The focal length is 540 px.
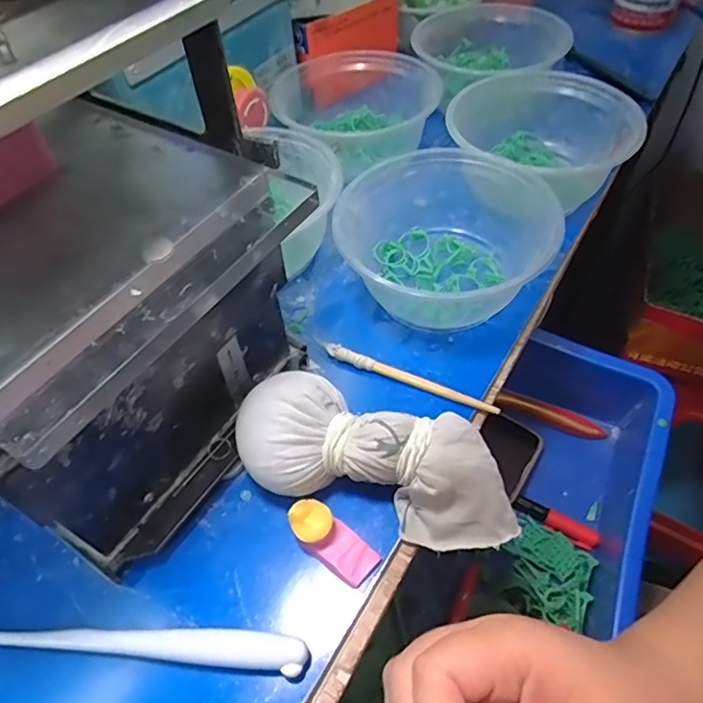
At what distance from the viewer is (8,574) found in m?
0.272

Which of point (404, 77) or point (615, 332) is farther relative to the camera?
point (615, 332)

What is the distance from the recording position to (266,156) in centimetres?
21.6

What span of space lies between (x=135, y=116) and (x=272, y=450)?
0.165 m

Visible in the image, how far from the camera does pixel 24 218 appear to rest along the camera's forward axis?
0.202m

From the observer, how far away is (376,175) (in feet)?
1.198

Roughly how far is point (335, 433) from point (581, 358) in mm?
243

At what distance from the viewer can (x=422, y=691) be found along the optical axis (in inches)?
7.47

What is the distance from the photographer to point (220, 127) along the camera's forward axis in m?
0.215

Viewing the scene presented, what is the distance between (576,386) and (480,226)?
0.542 ft

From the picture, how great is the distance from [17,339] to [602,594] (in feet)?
1.269

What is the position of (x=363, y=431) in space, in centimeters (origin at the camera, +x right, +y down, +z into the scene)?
(0.6, 3.9, 26.2)

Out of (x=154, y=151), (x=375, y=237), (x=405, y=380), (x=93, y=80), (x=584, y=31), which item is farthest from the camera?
(x=584, y=31)

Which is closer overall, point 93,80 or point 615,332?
point 93,80

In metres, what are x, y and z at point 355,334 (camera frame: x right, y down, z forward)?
(0.003, -0.012, 0.361)

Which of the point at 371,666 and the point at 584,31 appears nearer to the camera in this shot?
the point at 371,666

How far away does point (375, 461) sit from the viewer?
25.7cm

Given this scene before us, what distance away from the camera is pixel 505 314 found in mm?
360

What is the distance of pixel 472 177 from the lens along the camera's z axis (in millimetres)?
376

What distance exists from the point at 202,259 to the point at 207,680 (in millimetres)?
187

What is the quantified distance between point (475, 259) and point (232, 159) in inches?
7.97

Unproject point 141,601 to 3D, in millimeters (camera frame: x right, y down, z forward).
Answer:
(-103, 122, 261)

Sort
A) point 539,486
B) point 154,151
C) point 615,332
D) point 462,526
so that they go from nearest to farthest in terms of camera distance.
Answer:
point 154,151 → point 462,526 → point 539,486 → point 615,332
